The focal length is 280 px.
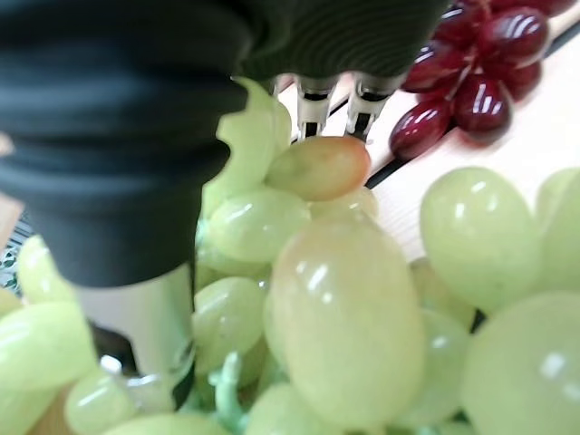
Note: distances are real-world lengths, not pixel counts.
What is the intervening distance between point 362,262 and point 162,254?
0.157 ft

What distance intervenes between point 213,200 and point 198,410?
0.070 metres

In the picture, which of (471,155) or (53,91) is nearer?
(53,91)

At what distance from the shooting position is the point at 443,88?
0.549 ft

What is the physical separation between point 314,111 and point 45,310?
0.450ft

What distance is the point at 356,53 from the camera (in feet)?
0.264

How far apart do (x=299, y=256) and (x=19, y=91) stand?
0.205ft

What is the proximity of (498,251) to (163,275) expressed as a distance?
0.092 meters

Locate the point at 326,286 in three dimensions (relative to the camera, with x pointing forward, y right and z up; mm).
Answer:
(71, 13, -14)

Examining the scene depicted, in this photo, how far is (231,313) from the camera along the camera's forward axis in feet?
0.322

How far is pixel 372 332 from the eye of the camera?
0.069m

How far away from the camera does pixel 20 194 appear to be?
0.047 metres

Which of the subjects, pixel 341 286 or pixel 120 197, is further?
pixel 341 286

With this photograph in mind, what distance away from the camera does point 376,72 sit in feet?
0.302

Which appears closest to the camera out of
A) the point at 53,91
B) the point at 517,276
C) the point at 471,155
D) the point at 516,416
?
the point at 53,91

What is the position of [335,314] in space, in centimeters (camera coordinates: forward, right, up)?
(6.9, 1.4, -2.0)

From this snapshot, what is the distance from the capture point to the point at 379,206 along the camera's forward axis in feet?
0.616

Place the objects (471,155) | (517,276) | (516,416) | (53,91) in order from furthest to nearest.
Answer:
1. (471,155)
2. (517,276)
3. (516,416)
4. (53,91)

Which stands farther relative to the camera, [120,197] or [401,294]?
[401,294]

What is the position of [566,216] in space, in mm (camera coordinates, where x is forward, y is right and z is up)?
(77, 78, 4)

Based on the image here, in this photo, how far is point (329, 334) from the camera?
0.069m

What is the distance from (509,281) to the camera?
3.30 inches

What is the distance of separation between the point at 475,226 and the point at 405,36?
5.7 centimetres
